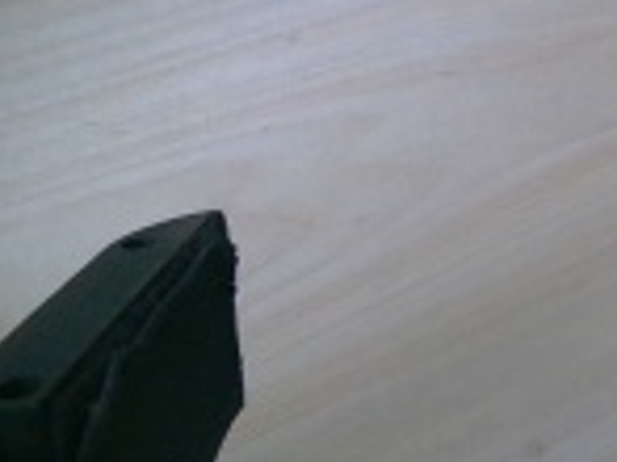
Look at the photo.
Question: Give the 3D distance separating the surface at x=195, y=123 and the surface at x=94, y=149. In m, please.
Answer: Roughly 0.03 m.

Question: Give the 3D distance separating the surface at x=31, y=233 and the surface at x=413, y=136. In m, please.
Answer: Roughly 0.10 m.

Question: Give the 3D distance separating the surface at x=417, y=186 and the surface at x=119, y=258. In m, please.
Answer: Roughly 0.18 m.

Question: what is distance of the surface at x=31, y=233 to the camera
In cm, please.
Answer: About 25 cm from the camera.

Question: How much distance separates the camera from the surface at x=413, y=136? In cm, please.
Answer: Approximately 26 cm.

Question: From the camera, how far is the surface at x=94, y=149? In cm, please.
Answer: Looks like 25 cm.

